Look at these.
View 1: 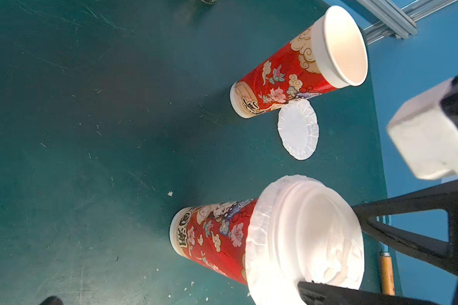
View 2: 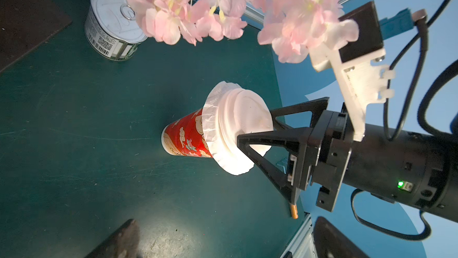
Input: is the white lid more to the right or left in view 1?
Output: Right.
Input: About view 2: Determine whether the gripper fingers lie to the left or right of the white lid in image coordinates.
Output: Right.
